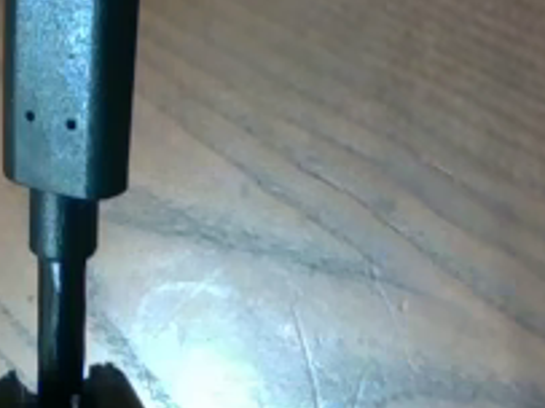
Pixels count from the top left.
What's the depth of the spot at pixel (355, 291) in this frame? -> 256mm
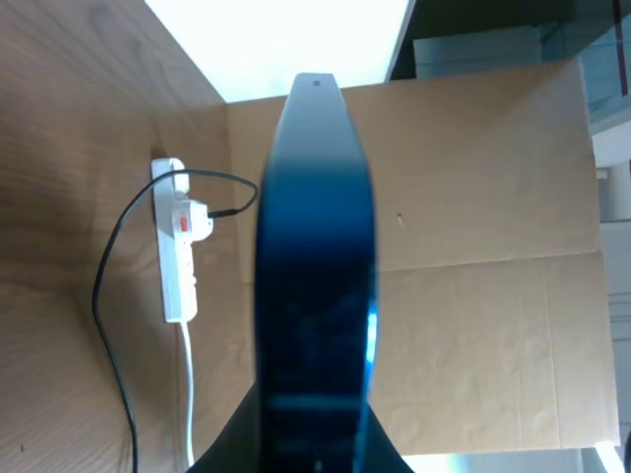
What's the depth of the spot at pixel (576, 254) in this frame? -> 919mm
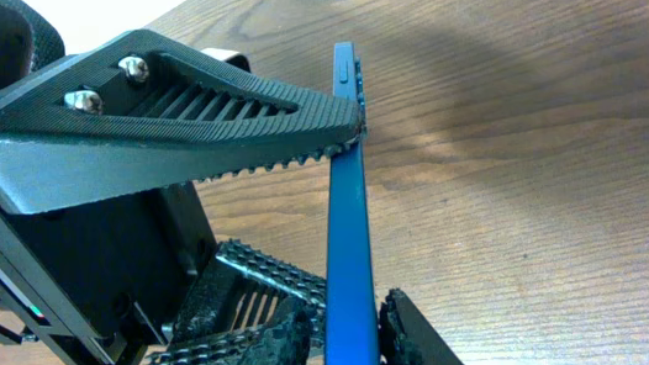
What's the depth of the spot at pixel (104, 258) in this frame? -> 120mm
